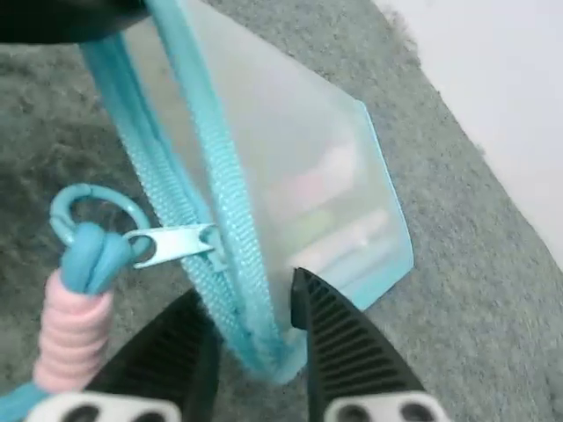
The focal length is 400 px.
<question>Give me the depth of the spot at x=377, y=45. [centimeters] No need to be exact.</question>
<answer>39 centimeters</answer>
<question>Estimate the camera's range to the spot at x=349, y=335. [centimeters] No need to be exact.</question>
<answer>10 centimeters</answer>
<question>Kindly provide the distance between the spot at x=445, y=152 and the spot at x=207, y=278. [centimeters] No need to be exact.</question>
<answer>34 centimeters</answer>
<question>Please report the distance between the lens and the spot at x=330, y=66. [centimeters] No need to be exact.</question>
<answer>32 centimeters</answer>
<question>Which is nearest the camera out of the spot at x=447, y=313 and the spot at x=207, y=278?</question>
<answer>The spot at x=207, y=278</answer>
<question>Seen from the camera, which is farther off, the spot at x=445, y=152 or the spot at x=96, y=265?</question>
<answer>The spot at x=445, y=152</answer>
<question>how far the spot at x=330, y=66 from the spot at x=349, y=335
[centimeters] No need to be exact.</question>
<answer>27 centimeters</answer>
